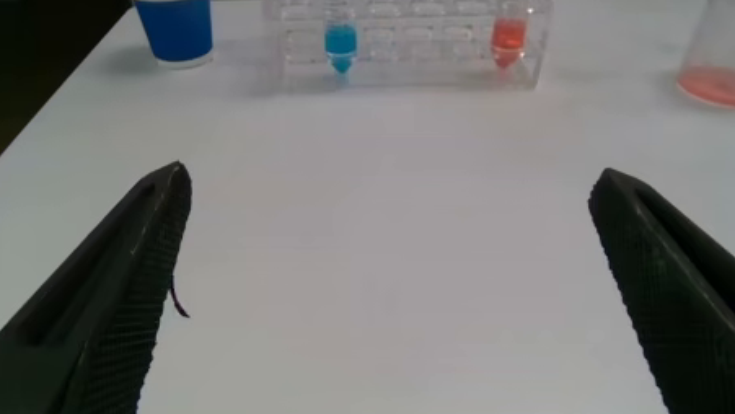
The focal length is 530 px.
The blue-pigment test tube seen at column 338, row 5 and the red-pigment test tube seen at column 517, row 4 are 149 millimeters apart.
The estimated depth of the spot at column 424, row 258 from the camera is 315 millimeters.
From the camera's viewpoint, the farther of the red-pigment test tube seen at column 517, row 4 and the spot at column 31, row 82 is the spot at column 31, row 82.
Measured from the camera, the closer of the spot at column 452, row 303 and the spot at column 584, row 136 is the spot at column 452, row 303.
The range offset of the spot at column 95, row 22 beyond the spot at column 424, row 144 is 2147 millimeters.
